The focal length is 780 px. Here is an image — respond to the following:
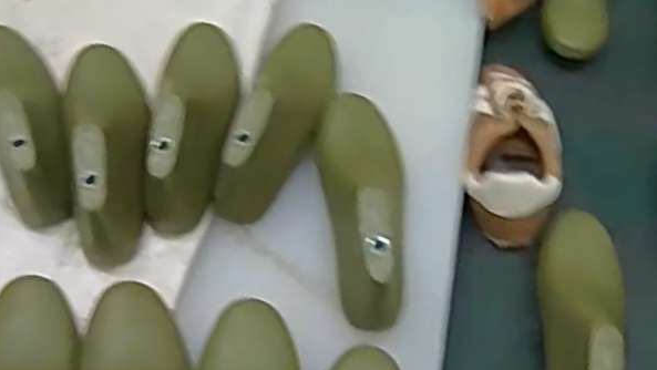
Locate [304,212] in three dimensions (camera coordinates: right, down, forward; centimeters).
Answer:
(-2.3, 2.6, 73.2)

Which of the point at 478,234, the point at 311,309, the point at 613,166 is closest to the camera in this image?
the point at 311,309

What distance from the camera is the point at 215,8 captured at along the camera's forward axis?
940 millimetres

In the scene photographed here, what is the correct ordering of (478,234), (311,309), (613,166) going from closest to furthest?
(311,309) < (478,234) < (613,166)

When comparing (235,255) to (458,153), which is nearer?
(235,255)

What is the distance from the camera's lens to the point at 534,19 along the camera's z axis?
39.17 inches

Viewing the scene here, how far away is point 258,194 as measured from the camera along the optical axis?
736 millimetres

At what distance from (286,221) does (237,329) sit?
0.144 metres

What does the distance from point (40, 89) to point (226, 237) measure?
250mm

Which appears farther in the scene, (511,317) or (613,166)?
(613,166)

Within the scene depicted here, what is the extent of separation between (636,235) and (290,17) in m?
0.456

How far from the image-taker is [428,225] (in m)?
0.740

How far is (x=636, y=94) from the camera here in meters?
0.939

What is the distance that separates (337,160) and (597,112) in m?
0.359

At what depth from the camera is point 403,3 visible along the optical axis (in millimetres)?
1000

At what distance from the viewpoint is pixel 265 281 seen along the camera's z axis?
0.689 meters

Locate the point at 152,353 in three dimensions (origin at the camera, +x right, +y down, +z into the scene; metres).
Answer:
(-0.137, 0.132, 0.604)

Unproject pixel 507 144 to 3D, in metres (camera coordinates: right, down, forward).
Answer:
(0.183, -0.040, 0.803)

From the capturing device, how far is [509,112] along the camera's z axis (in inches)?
31.86

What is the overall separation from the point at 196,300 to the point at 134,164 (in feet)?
0.474

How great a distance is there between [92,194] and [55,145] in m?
0.134

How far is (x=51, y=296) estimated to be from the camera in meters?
0.655

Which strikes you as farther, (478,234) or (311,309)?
(478,234)
